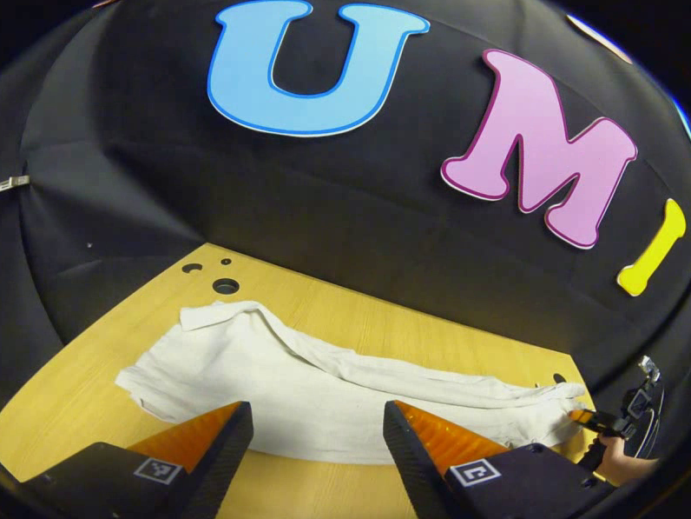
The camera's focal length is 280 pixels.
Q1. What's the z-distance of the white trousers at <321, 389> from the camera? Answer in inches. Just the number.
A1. 13.8

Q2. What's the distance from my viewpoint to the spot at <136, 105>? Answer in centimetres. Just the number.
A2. 35.1

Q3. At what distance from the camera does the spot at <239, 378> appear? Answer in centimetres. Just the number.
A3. 32.9

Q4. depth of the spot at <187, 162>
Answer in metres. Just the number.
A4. 0.445

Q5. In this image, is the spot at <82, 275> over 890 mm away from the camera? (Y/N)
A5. N

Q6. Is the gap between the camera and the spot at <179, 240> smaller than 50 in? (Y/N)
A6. Y

